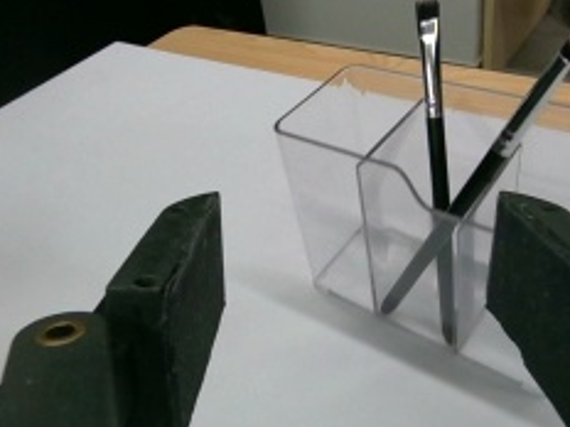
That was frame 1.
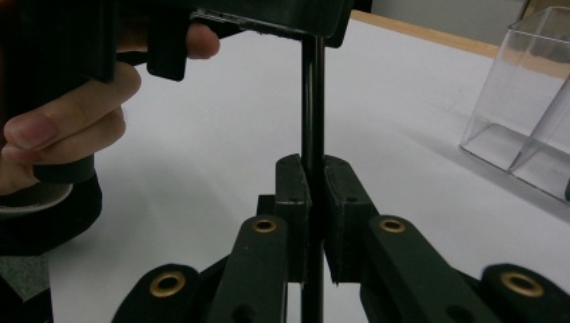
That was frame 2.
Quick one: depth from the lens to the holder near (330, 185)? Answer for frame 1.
About 0.220 m from the camera.

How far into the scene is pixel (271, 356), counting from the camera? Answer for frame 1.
0.259 m from the camera.

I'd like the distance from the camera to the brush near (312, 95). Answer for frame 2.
Estimated at 0.081 m.

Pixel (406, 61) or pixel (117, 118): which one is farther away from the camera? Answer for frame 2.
Pixel (406, 61) is farther.

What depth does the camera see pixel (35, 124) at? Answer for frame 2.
Pixel (35, 124) sits about 0.125 m away.

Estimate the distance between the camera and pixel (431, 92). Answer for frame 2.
Roughly 0.325 m from the viewpoint.

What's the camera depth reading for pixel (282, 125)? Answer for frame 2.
About 0.303 m.

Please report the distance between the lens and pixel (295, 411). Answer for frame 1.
The camera is 0.236 m from pixel (295, 411).

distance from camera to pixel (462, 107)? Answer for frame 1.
About 0.223 m.

